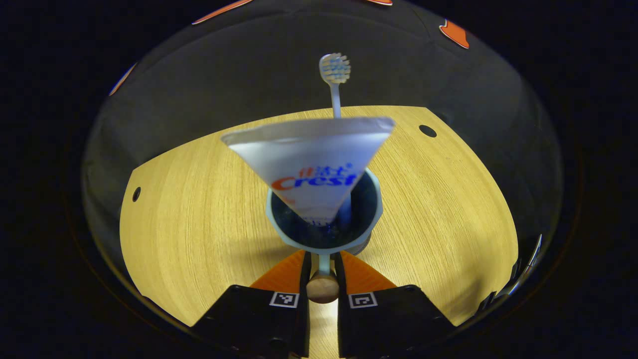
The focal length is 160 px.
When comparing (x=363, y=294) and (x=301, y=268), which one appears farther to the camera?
(x=301, y=268)

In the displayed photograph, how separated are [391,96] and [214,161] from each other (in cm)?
47.8

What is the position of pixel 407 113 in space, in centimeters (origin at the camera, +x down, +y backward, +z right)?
(-22.8, -37.1, 26.2)

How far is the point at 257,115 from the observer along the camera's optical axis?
322 mm

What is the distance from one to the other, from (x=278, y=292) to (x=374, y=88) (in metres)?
0.43

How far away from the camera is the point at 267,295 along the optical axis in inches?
2.47

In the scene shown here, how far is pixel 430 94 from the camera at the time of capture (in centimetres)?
31.5

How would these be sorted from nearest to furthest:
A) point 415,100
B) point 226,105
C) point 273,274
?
point 273,274, point 226,105, point 415,100

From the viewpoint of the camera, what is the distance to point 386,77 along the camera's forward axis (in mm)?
268

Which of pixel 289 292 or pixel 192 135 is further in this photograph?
pixel 192 135

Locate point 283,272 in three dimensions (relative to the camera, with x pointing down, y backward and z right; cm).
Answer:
(7.3, -9.5, -2.5)

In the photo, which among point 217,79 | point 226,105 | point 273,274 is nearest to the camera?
point 273,274

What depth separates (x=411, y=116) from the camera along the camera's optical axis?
36.7cm

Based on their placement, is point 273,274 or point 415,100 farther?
point 415,100

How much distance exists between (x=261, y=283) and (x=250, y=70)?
0.35 meters

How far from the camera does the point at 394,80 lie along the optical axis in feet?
0.90

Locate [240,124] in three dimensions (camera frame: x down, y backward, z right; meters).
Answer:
(-0.160, -0.334, -0.190)

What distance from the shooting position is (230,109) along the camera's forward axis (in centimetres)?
28.0

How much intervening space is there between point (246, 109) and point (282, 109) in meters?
0.08

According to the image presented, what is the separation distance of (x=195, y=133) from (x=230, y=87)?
180 mm

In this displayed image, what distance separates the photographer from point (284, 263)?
0.11m

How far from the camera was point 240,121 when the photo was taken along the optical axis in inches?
12.80

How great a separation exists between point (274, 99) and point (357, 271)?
35.9 cm
